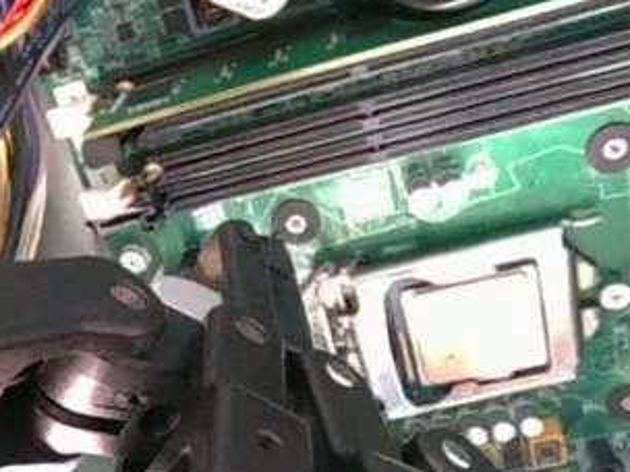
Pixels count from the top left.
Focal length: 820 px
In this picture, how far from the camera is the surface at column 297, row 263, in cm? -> 22.0 cm
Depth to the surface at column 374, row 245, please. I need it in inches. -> 8.6 in
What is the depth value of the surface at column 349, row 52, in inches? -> 6.4 in
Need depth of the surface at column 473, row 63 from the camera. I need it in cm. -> 19.8 cm
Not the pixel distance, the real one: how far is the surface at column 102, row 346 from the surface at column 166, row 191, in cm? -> 10.3 cm
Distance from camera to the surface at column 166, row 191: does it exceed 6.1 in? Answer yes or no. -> Yes
